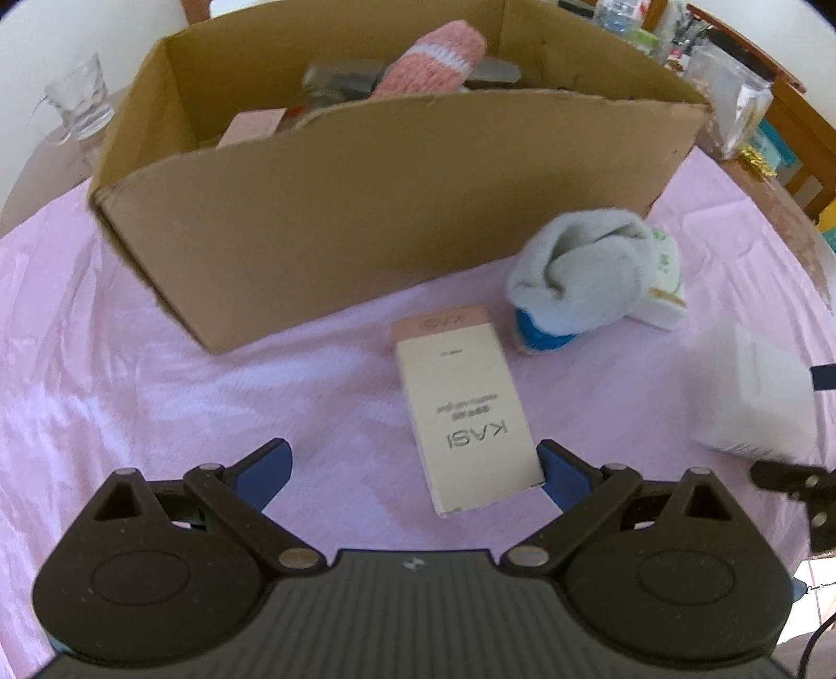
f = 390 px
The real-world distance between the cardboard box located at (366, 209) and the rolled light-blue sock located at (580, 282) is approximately 8.2 cm.
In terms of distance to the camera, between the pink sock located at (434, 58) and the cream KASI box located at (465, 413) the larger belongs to the pink sock.
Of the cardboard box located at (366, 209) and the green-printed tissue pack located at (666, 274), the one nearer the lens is the cardboard box.
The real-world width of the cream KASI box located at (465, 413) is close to 4.1 cm.
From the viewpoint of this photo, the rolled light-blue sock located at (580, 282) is 13.4 cm away.
